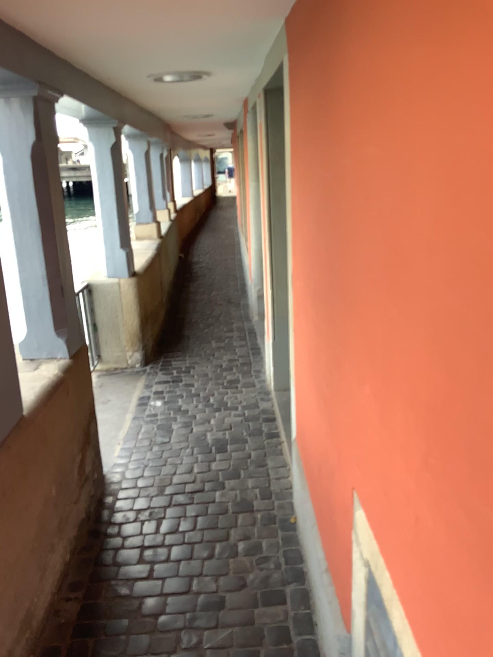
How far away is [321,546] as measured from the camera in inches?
61.7

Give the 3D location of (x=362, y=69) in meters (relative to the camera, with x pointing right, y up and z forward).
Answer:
(0.21, 0.46, 0.99)

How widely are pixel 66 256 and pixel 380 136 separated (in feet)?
6.25

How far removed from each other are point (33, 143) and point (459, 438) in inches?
84.9

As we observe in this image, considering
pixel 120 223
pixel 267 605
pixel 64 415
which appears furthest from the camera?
pixel 120 223

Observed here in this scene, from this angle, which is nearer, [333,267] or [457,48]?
[457,48]

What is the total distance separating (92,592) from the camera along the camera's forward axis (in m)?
2.07

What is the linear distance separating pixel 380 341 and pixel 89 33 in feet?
5.12

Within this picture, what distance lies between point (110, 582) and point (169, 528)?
0.37 metres

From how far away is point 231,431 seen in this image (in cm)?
331

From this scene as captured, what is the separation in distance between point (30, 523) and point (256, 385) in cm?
235

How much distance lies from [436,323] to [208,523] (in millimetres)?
2027

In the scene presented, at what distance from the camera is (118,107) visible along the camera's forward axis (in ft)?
11.1

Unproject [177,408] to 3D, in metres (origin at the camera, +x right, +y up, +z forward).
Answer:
(-0.47, -0.59, 3.68)

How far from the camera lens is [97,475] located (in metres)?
2.86

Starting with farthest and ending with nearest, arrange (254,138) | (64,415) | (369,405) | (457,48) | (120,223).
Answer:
(120,223) > (254,138) > (64,415) > (369,405) > (457,48)

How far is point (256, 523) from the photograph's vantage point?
243 cm

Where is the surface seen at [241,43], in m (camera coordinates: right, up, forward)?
(-0.02, 1.14, 2.21)

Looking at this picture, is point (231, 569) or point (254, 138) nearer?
point (231, 569)

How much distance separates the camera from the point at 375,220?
3.14ft

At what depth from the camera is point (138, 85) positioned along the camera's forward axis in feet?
9.95

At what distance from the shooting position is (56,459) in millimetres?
2178

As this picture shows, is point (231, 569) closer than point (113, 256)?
Yes
